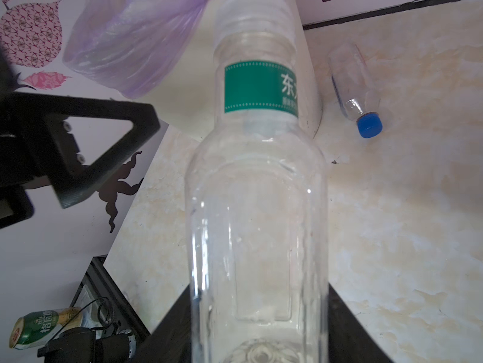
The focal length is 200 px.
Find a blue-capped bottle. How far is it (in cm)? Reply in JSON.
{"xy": [358, 95], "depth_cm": 30.4}
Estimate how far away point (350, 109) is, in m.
0.309
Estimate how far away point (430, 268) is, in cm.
23.7
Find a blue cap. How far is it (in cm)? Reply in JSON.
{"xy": [370, 126], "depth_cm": 29.1}
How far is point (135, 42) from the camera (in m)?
0.151
